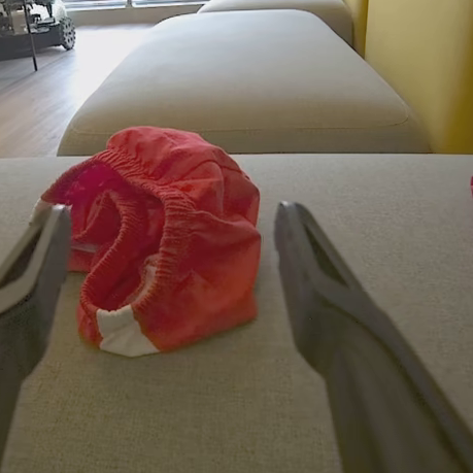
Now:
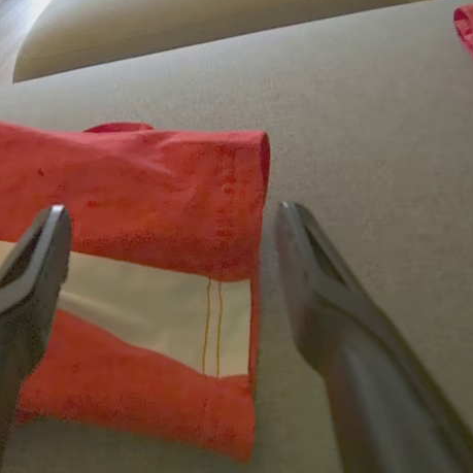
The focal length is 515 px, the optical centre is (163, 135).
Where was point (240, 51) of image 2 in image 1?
[279, 172]
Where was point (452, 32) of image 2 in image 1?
[468, 194]
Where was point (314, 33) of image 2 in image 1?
[347, 169]
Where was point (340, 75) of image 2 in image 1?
[366, 214]
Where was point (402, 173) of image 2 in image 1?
[412, 315]
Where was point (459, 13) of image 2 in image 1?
out of view
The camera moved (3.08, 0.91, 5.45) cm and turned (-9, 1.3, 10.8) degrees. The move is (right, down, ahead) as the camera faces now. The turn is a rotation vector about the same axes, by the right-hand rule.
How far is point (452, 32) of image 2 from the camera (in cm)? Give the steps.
In image 1: (468, 194)
Lens distortion: small
Without the rotation = (468, 194) rotated by (9, -1.3, -10.8) degrees = (451, 57)
Shift in y = 57 - 32 = 25 px
Pixels from centre = 57 - 135 = -78 px
Depth = (focal length × move down - pixels from centre × move ahead) / shift = (515 × 0.91 - (-78) × 5.45) / 25 = (468.65 - (-425.1)) / 25 = 893.75 / 25 = 35.8 cm
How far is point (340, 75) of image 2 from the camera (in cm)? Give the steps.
In image 1: (366, 214)
Lens distortion: small
Without the rotation = (366, 214) rotated by (9, -1.3, -10.8) degrees = (355, 95)
Shift in y = 95 - 75 = 20 px
Pixels from centre = 95 - 135 = -40 px
Depth = (focal length × move down - pixels from centre × move ahead) / shift = (515 × 0.91 - (-40) × 5.45) / 20 = (468.65 - (-218)) / 20 = 686.65 / 20 = 34.3 cm
